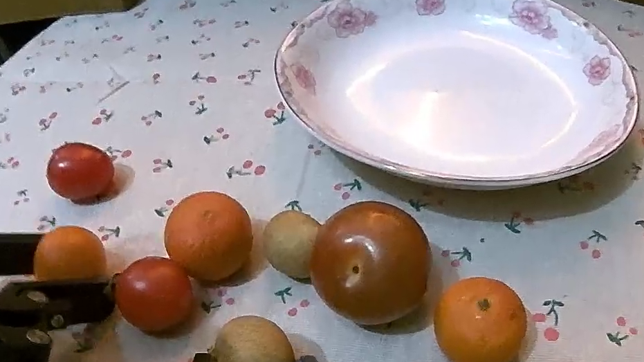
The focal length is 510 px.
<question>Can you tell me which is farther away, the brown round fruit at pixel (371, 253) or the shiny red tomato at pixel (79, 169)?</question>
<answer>The shiny red tomato.</answer>
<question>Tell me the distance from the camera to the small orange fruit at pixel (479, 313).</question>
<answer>15.0 centimeters.</answer>
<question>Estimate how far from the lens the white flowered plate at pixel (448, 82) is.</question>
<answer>25.4 centimeters.</answer>
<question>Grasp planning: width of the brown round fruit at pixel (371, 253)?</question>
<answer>4.0 centimeters.</answer>
